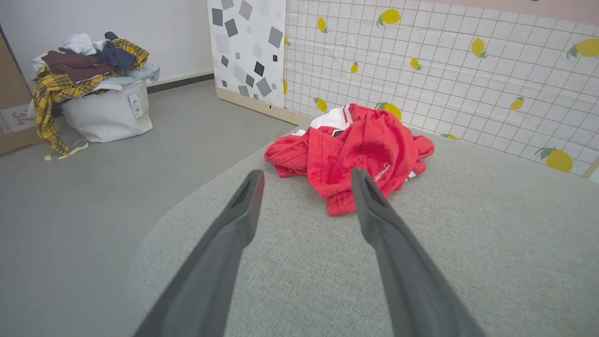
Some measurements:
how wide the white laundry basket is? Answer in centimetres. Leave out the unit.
23.7
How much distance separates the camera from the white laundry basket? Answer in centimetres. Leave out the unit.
103.8
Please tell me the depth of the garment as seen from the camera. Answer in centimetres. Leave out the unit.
28.5
